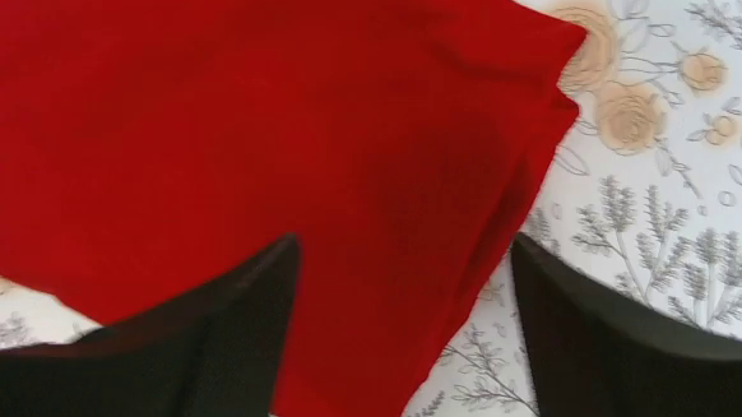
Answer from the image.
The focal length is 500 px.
the red t-shirt at [256, 84] side relative to gripper (left/right) ... Left.
sensor-to-red t-shirt at [256, 84] distance ... 22 cm.
